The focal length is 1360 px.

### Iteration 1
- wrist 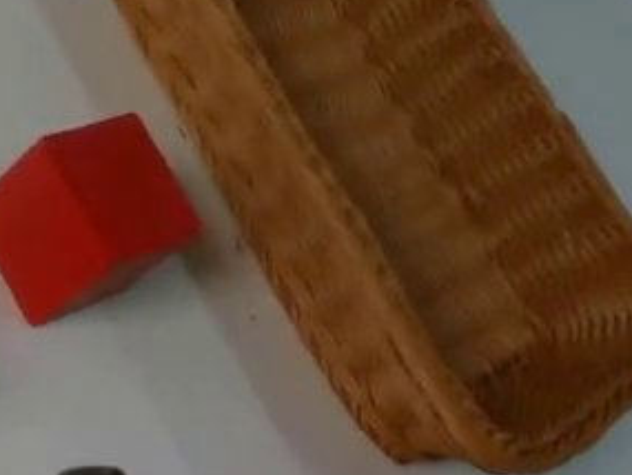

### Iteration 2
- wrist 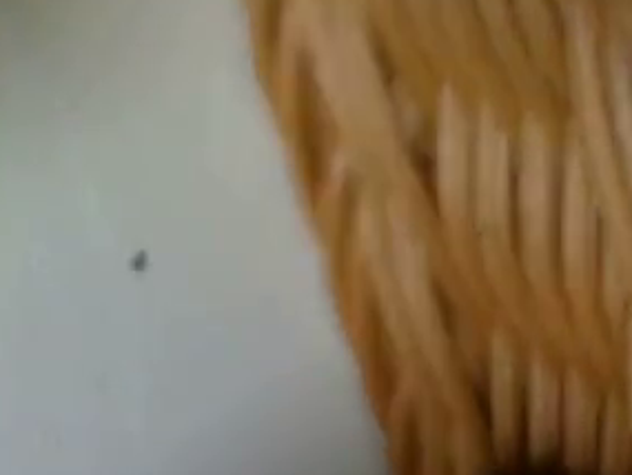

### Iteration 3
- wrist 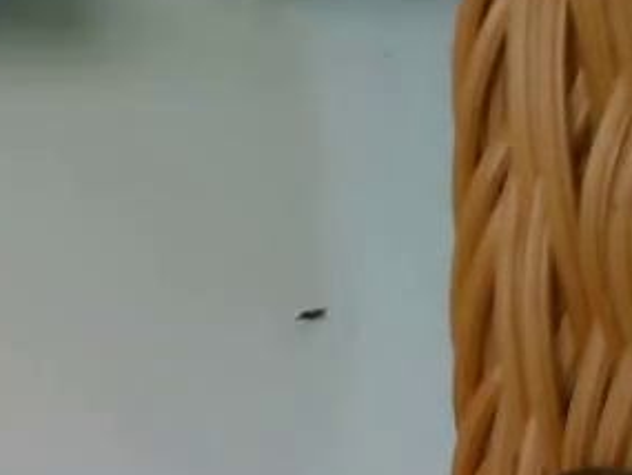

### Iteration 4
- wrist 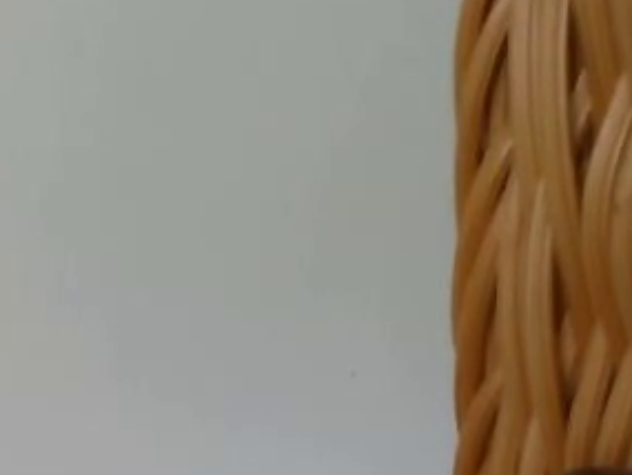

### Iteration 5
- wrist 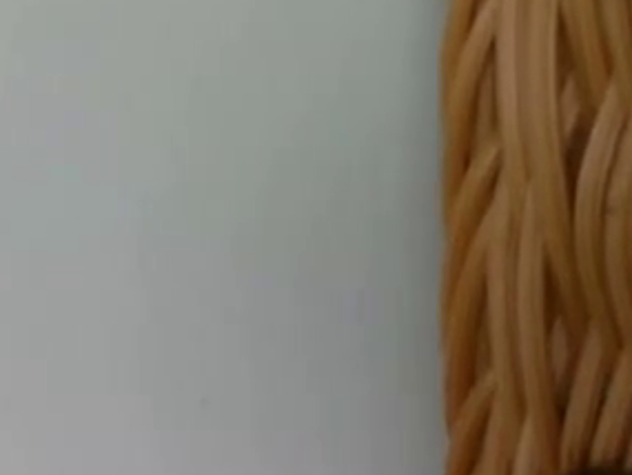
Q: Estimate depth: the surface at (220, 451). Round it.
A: approx. 19 centimeters
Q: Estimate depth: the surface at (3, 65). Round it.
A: approx. 17 centimeters
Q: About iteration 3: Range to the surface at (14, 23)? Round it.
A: approx. 32 centimeters
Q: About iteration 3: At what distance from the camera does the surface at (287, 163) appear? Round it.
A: approx. 36 centimeters
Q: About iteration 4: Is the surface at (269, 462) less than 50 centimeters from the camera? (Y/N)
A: Y
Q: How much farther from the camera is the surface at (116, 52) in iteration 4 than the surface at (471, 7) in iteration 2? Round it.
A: 16 centimeters
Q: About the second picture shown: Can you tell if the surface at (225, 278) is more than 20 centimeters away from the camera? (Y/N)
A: N
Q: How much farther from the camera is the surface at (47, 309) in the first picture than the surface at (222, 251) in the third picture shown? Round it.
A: 11 centimeters
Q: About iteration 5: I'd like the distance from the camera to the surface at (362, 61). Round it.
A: approx. 19 centimeters
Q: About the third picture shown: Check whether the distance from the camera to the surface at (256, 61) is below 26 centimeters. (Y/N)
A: N
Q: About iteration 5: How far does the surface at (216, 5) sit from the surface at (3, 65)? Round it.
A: approx. 3 centimeters
